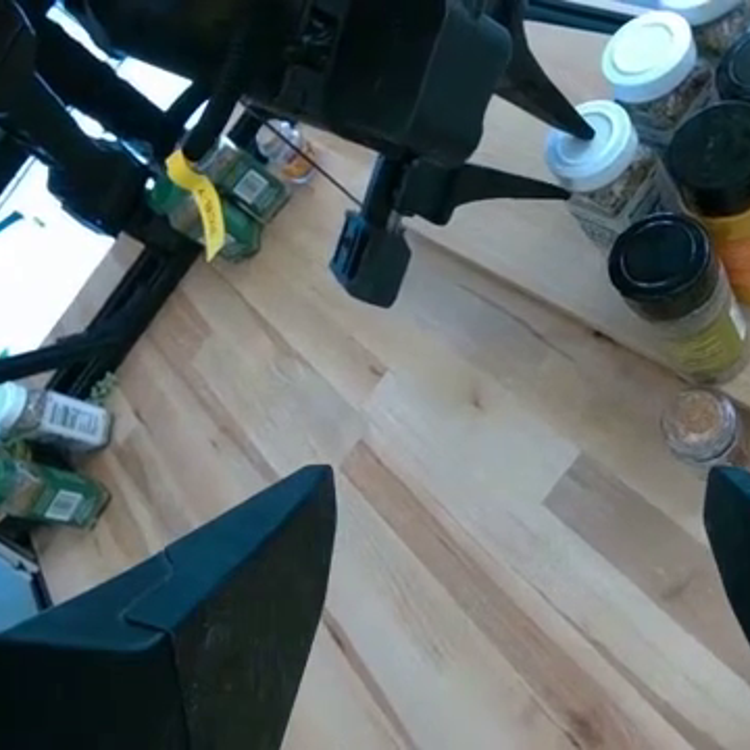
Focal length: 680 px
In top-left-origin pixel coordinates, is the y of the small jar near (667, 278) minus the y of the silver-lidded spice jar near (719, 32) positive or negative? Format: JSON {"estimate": "positive"}
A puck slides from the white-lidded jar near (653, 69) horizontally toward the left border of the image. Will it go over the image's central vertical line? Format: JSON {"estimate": "yes"}
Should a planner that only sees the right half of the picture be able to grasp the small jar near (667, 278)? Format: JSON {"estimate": "yes"}
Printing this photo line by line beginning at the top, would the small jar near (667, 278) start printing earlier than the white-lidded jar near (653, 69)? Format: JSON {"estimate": "no"}
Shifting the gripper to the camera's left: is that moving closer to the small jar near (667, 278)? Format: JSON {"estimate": "no"}
